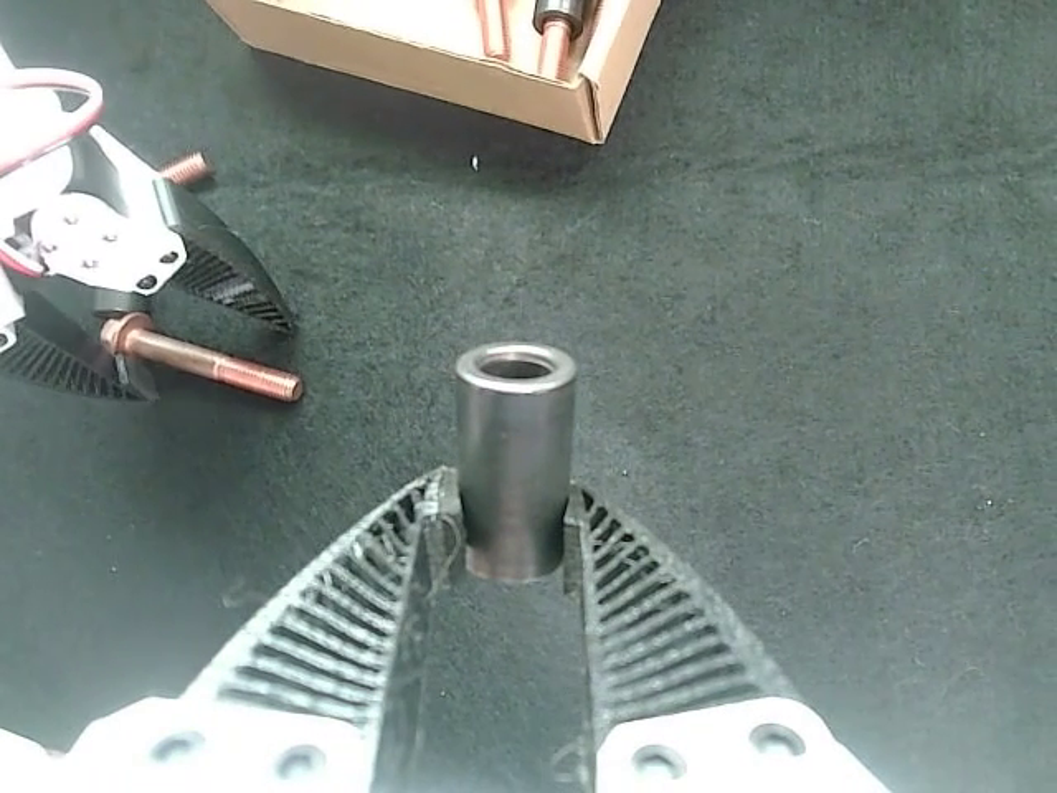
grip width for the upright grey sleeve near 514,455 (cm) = 1.8
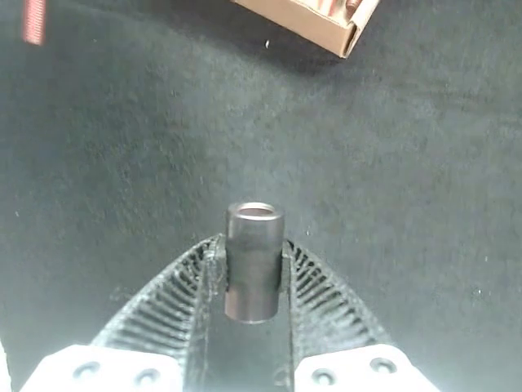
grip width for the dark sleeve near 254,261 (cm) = 1.8
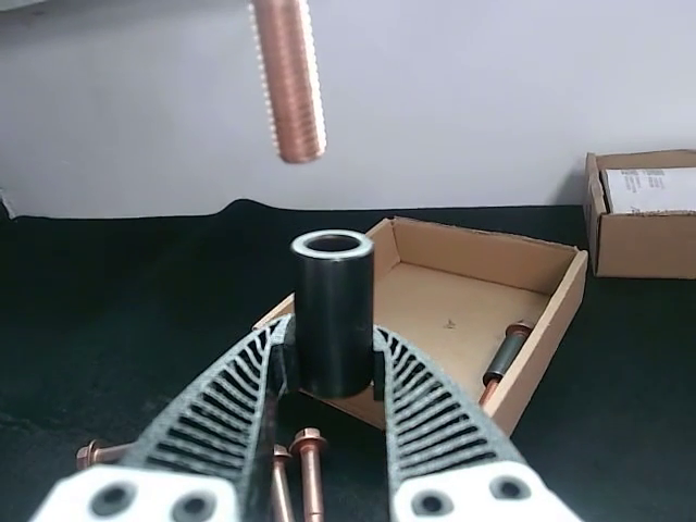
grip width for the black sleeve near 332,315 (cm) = 1.9
